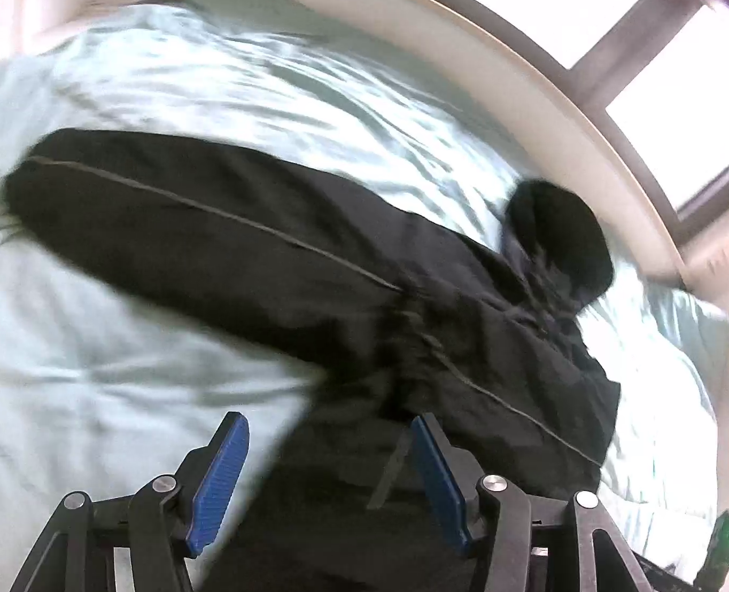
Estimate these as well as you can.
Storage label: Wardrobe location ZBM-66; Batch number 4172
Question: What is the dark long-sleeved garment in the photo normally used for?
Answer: Being worn on the upper body

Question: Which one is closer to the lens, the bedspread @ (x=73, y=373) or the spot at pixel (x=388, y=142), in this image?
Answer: bedspread @ (x=73, y=373)

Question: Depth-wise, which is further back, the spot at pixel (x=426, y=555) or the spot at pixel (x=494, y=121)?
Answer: spot at pixel (x=494, y=121)

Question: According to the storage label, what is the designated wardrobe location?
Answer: The designated wardrobe location is ZBM-66.

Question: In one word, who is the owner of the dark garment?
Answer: Indeterminable

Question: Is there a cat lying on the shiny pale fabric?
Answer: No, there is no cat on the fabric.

